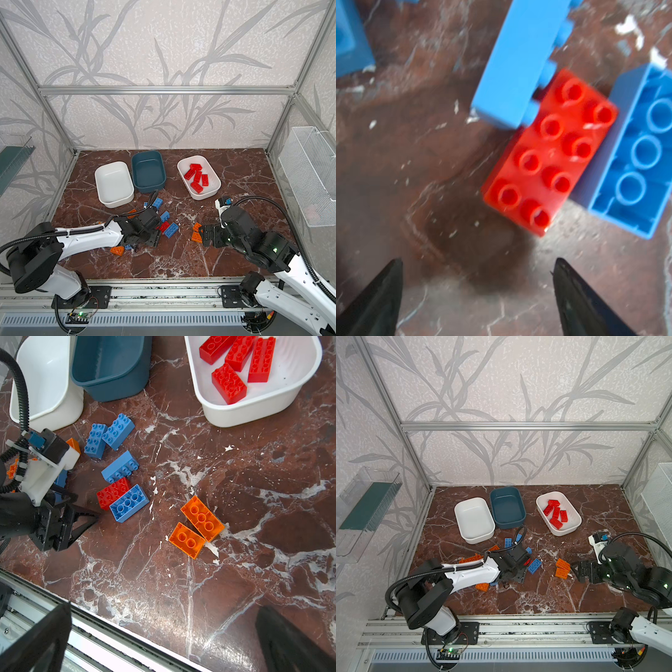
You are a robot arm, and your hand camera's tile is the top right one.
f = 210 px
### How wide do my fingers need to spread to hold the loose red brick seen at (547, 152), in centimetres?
3.3 cm

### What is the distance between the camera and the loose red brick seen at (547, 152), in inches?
3.6 in

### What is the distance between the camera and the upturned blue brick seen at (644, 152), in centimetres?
9.4 cm

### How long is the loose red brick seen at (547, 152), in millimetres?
65 mm

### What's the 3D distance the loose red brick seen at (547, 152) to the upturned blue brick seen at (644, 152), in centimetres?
4.5 cm

